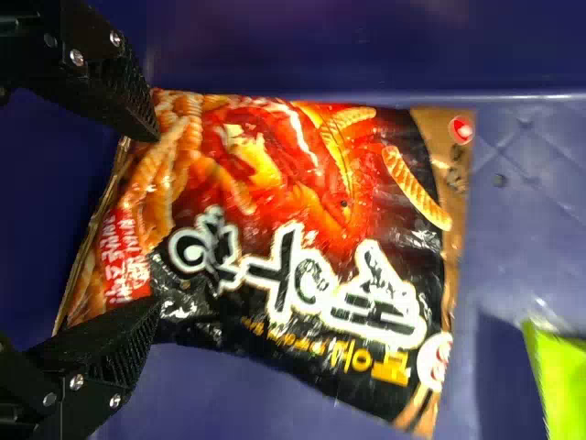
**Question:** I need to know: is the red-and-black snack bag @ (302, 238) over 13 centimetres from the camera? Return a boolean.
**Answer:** True

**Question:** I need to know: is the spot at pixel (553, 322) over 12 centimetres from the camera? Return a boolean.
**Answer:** True

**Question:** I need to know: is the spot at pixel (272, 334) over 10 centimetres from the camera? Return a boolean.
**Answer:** True

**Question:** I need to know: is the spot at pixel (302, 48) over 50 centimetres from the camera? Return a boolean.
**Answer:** False

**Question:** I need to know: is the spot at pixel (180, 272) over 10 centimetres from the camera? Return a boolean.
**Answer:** True

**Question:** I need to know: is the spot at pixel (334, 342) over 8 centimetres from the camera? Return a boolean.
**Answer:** True

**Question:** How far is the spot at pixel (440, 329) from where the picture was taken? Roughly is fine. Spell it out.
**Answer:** Seventeen centimetres.

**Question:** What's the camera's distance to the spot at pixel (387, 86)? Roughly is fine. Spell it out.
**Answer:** Twenty-two centimetres.

